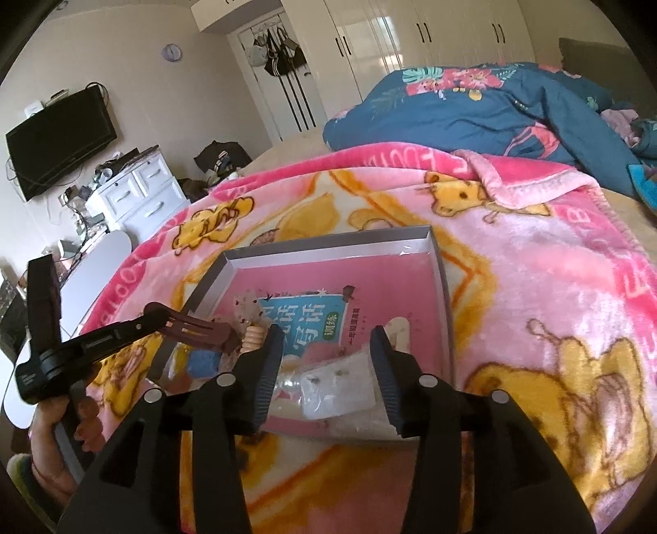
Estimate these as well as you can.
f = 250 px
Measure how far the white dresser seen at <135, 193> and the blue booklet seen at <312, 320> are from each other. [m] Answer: 1.450
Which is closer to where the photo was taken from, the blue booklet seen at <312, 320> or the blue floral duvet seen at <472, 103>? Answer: blue booklet
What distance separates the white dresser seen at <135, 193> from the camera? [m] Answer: 1.091
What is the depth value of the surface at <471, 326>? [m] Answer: 0.199
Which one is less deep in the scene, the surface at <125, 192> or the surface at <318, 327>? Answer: surface at <318, 327>
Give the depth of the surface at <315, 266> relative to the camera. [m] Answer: 0.331
